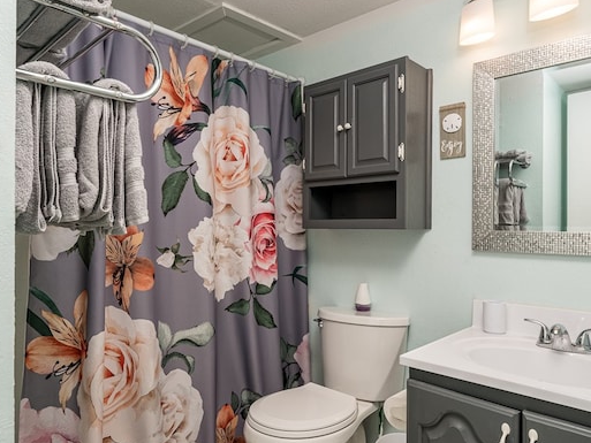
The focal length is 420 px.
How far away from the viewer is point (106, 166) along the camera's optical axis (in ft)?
2.75

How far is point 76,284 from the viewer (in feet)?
4.94

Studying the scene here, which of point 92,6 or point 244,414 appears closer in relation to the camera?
point 92,6

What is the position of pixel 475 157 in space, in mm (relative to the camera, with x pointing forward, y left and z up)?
(1654, -716, 257)

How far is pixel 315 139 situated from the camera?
6.54 feet

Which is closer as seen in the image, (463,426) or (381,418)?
(463,426)

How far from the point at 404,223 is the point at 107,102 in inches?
47.1

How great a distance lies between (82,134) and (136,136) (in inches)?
4.3

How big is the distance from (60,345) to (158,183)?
26.0 inches

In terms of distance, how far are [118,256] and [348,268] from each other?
1.06m

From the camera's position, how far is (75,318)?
1.51 metres

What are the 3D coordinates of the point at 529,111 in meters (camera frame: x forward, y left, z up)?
(1.53, -0.87, 0.41)

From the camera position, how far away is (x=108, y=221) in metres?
0.87

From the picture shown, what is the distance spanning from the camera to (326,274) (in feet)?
7.29

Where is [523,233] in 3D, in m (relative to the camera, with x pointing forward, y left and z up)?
(1.53, -0.84, -0.04)

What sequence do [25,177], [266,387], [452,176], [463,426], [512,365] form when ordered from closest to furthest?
[25,177]
[463,426]
[512,365]
[452,176]
[266,387]

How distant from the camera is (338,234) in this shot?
216 cm

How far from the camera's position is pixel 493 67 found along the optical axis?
160cm

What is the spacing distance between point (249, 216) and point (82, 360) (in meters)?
0.88

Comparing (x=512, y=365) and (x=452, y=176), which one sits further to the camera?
(x=452, y=176)

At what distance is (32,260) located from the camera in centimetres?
143

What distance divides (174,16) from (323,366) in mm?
1873

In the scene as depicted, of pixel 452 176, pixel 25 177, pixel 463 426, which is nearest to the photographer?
pixel 25 177
